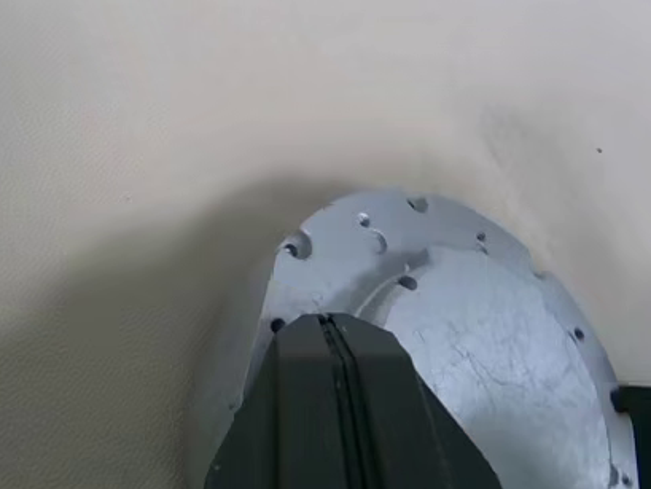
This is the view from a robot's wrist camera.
distance from the surface at (489,201) to the smooth silver lid at (479,376):
96 millimeters
est. distance the surface at (272,203) to the surface at (31,402):
72 millimeters
camera range to the surface at (350,182):
169 millimeters
measured depth of the smooth silver lid at (479,376):
117 millimeters
the surface at (414,405) distance to camera:
68 millimeters
